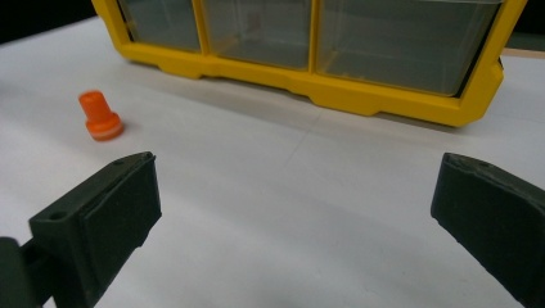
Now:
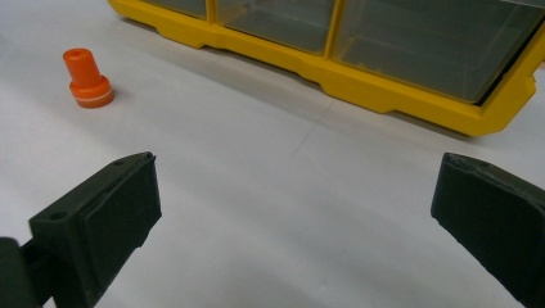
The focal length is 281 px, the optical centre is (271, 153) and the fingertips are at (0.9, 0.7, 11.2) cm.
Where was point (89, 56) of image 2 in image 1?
[101, 97]
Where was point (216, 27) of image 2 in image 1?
[211, 58]
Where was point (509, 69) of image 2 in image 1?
[477, 60]
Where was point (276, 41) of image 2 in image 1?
[265, 63]
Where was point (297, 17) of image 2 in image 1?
[284, 40]
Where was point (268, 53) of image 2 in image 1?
[258, 75]
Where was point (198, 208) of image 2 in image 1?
[201, 218]
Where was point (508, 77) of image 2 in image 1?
[476, 68]
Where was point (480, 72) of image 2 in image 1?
[456, 66]
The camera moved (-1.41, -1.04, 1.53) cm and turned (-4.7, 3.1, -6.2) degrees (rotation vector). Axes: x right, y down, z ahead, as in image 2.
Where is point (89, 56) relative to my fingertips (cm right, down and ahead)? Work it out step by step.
In image 1: (101, 97)
Lens distortion: small
Corrected for the turn = (101, 97) rotated by (4.7, -3.1, 6.2) degrees = (84, 50)
Shift in y = 50 - 56 = -6 px, too small to triangulate
Depth by eye ≈ 19.1 cm
Right of the camera ≈ -12.6 cm
Down from the camera ≈ -6.7 cm
Offset = (right, down, depth) - fingertips = (-12.6, -6.7, 19.1) - (0.9, 0.7, 11.2) = (-13.5, -7.4, 7.9) cm
Between the fingers? no
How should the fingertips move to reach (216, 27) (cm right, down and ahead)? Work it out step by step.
In image 1: (211, 58)
Lens distortion: small
Corrected for the turn = (211, 58) rotated by (4.7, -3.1, 6.2) degrees = (205, 23)
Shift in x = 205 - 216 = -11 px
Pixels from centre = 205 - 271 = -66 px
Depth = (focal length × move right - pixels from centre × move ahead) / shift = (281 × (-1.41) - (-66) × 1.53) / (-11) = (-396.21 - (-100.98)) / (-11) = -295.23 / (-11) = 26.8 cm
Right of the camera ≈ -5.3 cm
Down from the camera ≈ -12.2 cm
Offset = (right, down, depth) - fingertips = (-5.3, -12.2, 26.8) - (0.9, 0.7, 11.2) = (-6.2, -12.9, 15.6) cm
Between the fingers? no
